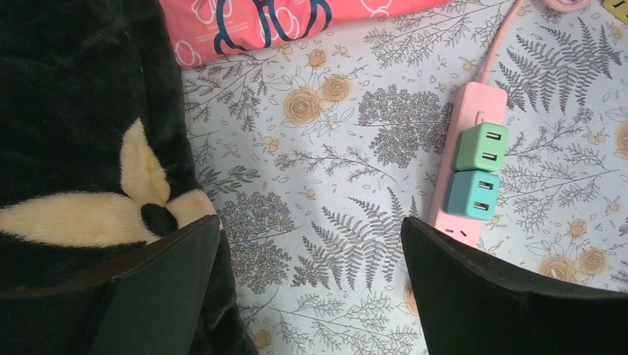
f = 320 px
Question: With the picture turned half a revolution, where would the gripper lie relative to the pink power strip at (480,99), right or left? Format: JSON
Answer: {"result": "right"}

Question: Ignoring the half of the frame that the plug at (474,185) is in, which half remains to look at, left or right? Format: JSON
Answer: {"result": "left"}

